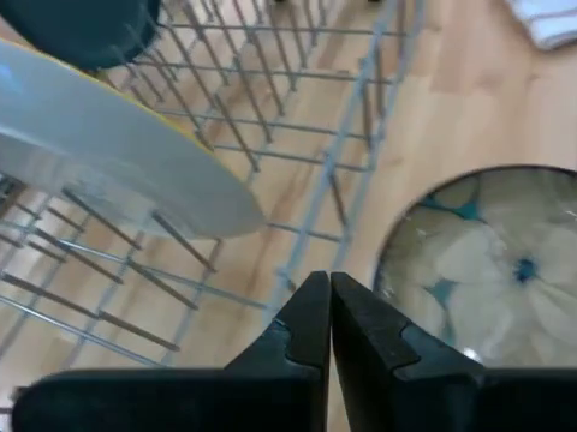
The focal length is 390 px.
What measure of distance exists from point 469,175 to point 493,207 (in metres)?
0.03

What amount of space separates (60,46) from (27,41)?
0.03 meters

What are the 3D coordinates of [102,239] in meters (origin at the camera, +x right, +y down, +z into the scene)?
(-0.191, 0.024, 0.402)

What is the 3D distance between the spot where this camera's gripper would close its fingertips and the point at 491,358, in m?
0.20

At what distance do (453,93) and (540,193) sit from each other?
0.15 meters

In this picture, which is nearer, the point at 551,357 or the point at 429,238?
the point at 551,357

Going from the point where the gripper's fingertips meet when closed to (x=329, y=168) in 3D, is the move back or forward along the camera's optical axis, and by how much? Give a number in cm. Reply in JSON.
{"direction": "forward", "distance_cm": 7.7}

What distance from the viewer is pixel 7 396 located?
0.34m

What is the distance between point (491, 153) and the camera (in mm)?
343

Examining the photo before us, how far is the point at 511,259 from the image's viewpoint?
0.915 ft

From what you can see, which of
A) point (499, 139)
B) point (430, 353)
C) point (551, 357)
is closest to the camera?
point (430, 353)

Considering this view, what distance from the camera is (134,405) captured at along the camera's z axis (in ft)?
0.12

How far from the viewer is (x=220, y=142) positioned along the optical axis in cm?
43.0

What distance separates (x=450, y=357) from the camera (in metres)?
0.06

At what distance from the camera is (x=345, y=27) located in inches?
18.39

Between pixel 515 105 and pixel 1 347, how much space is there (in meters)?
0.54

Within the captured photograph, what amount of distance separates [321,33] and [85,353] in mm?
428

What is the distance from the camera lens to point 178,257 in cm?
37.0

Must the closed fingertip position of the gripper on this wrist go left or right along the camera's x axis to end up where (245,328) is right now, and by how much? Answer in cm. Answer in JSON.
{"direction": "left", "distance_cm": 4.7}

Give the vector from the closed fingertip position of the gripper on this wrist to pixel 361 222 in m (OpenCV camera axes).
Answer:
(0.052, -0.014, 0.234)

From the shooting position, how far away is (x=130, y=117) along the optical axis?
0.482 ft

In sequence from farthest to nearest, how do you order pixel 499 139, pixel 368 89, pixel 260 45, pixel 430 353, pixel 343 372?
pixel 260 45
pixel 368 89
pixel 499 139
pixel 343 372
pixel 430 353

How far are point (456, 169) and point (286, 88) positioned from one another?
0.21 meters

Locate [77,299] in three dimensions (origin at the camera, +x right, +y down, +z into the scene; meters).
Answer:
(-0.204, 0.081, 0.378)

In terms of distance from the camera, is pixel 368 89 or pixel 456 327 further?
pixel 368 89

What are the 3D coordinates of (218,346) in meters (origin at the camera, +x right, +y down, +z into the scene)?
(-0.058, 0.107, 0.320)

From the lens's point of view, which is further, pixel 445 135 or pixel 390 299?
pixel 445 135
